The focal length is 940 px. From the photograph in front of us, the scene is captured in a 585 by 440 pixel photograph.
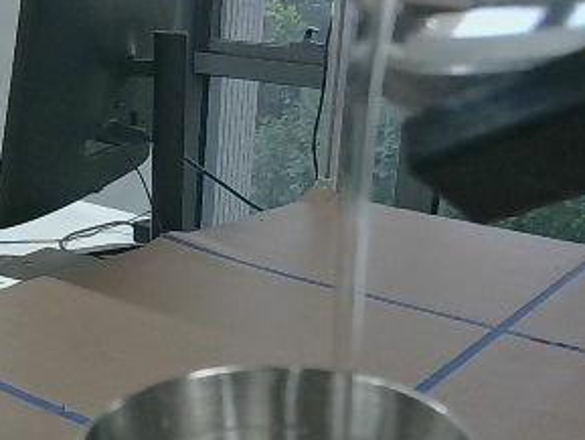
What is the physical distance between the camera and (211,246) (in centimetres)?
108.7

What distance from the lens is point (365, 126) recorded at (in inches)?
11.46

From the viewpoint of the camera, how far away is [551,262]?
45.20 inches

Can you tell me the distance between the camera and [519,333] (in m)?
0.89

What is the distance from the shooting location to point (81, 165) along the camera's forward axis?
1.10 m

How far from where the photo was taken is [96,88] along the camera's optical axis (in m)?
1.09

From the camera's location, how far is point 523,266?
1116 millimetres

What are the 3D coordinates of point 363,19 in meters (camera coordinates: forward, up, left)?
(0.273, 0.057, -0.020)

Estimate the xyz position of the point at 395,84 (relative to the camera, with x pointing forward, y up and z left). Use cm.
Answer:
(27.4, 3.8, -2.9)

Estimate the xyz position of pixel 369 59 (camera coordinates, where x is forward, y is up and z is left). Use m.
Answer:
(0.275, 0.046, -0.022)

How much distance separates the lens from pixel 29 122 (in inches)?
37.27

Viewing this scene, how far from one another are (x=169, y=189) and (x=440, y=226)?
1.211 feet

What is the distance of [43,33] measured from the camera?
0.93 m
